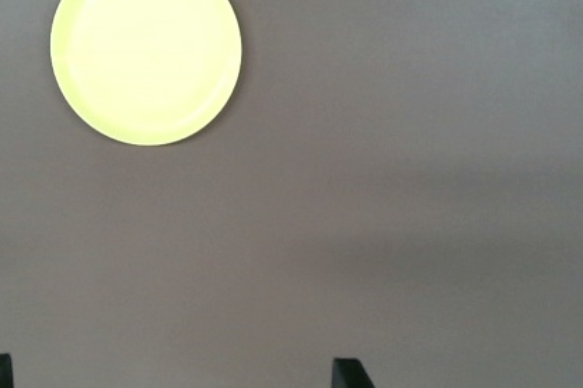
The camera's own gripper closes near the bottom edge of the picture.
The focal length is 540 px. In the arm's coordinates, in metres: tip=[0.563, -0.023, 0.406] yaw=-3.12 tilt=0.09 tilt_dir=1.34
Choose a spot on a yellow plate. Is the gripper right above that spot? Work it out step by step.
Yellow plate: at (146, 39)
Spot straight below the gripper: (207, 153)
Gap right in the picture ≈ -0.060 m
Gap up in the picture ≈ 0.115 m
Picture right, in the arm's axes = (cos(yaw), sin(yaw)) = (cos(-3.12), sin(-3.12)) = (-1.000, -0.022)
Picture up, in the arm's axes = (-sin(yaw), cos(yaw)) = (0.022, -1.000)
Move = gap right * picture right + gap up * picture up = -0.060 * (-1.000, -0.022) + 0.115 * (0.022, -1.000) = (0.063, -0.114) m
Target = tip + move = (0.563, -0.023) + (0.063, -0.114) = (0.626, -0.137) m
Distance to move = sqrt(0.063^2 + (-0.114)^2) = 0.130 m
Lined up (within 0.02 m)? 0.130 >= 0.02, so no
